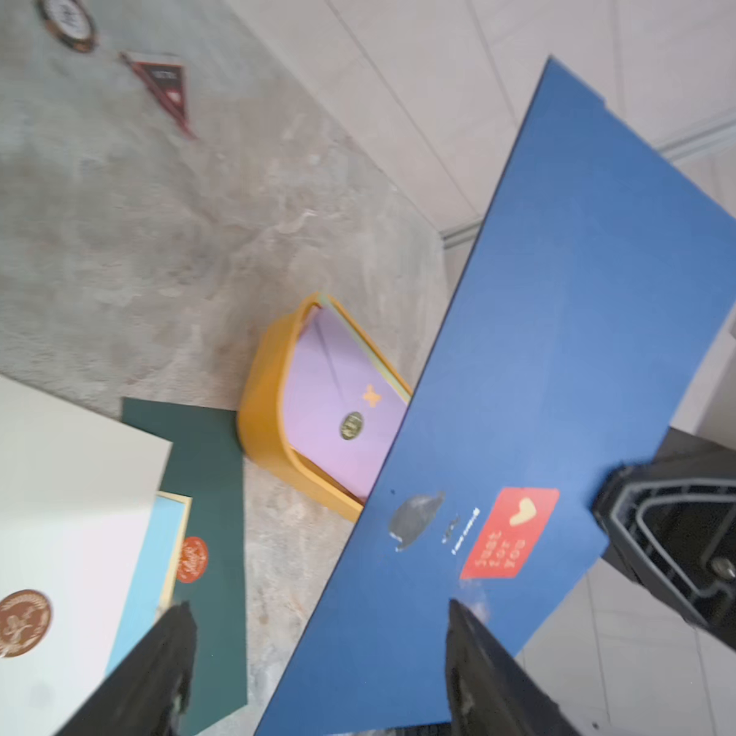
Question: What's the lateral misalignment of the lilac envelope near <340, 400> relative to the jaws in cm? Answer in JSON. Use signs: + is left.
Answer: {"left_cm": -1.4}

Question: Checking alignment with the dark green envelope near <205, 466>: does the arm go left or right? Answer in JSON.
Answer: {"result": "left"}

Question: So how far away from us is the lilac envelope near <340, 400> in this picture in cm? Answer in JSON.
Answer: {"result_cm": 39.4}

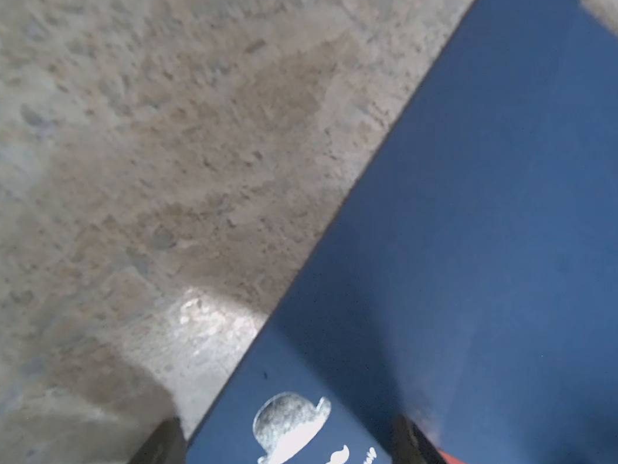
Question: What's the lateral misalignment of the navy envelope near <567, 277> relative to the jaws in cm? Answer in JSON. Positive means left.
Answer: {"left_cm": -7.2}

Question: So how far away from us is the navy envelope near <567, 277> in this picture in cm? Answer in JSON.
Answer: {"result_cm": 10.3}

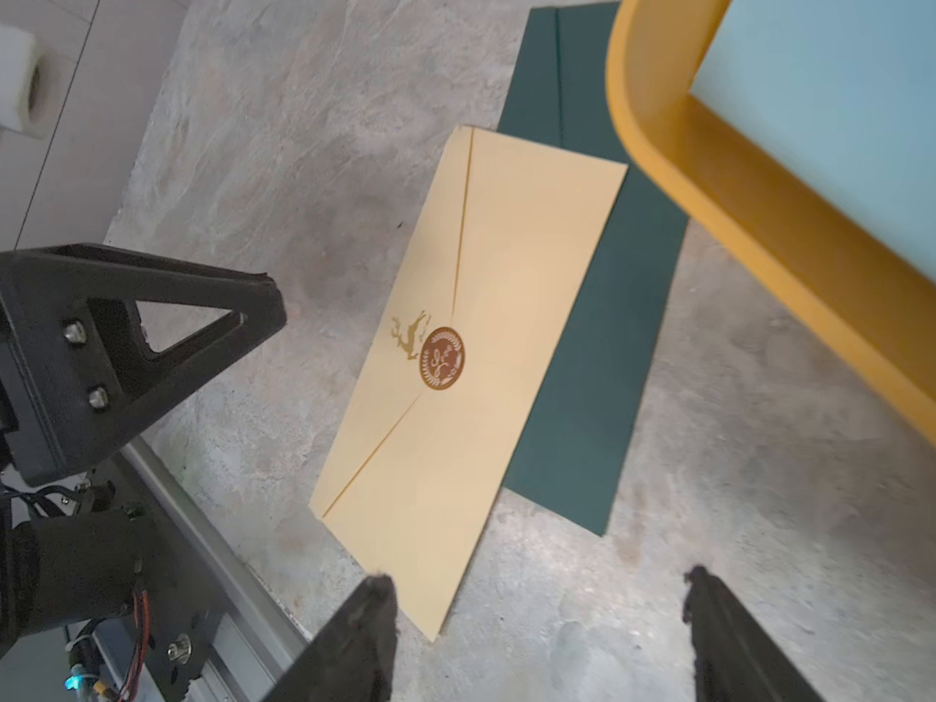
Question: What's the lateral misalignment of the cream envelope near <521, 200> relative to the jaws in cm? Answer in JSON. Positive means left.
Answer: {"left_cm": 1.0}

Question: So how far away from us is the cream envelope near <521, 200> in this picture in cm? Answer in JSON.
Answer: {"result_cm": 24.9}

